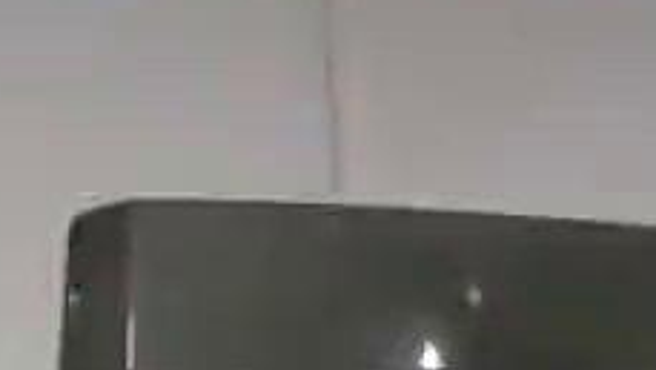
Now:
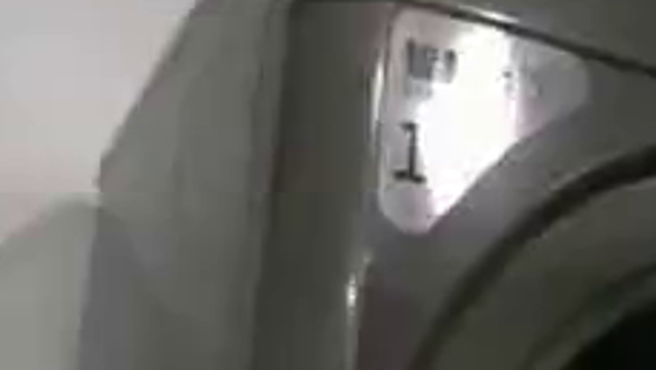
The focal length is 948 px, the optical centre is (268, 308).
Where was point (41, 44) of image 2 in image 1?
out of view
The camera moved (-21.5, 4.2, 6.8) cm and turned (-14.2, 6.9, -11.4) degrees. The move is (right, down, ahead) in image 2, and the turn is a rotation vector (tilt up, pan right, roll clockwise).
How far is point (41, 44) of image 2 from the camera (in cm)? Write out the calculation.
Match in image 1: out of view, so can't triangulate
Depth ≈ 126.5 cm
